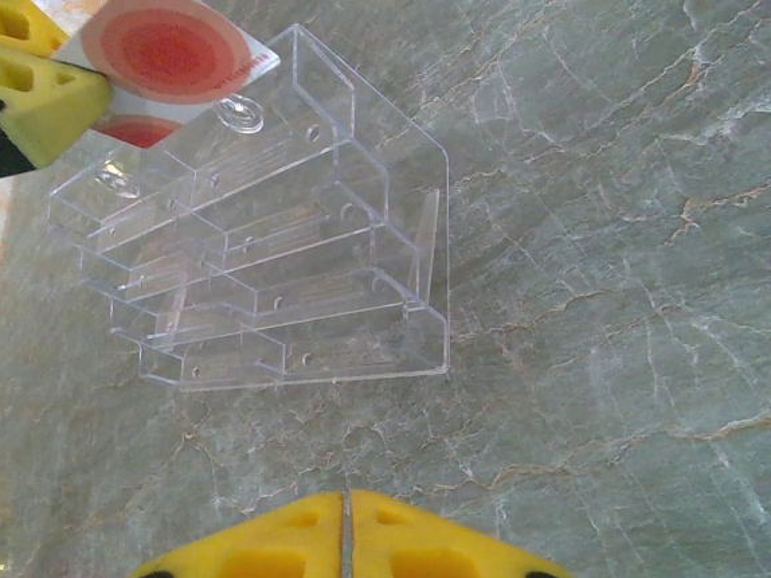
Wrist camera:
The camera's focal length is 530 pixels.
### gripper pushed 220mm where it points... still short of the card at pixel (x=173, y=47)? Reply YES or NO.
NO.

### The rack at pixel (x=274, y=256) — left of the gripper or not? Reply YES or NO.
YES.

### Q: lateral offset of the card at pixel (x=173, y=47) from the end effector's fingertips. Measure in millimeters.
Left: 58mm.

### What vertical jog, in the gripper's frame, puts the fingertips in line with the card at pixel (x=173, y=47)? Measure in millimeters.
Up: 78mm.

